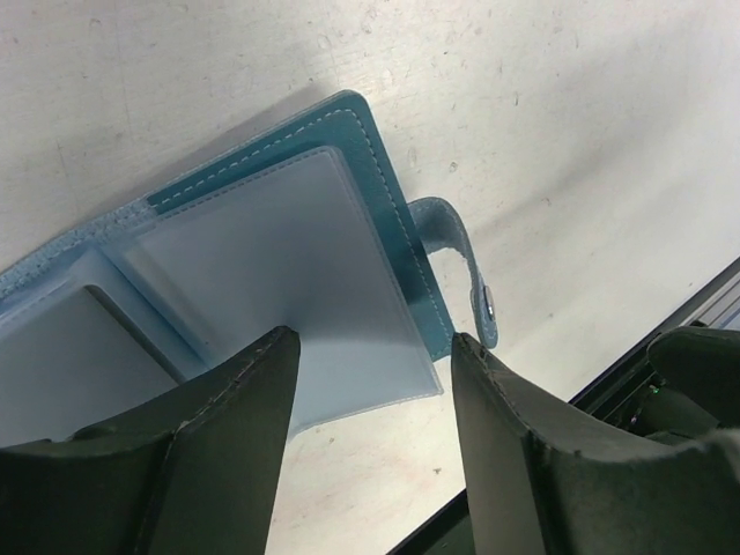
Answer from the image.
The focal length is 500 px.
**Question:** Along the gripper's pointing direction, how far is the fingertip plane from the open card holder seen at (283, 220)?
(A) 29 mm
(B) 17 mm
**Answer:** (B)

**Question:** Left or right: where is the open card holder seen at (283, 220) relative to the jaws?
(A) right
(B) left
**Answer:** (B)

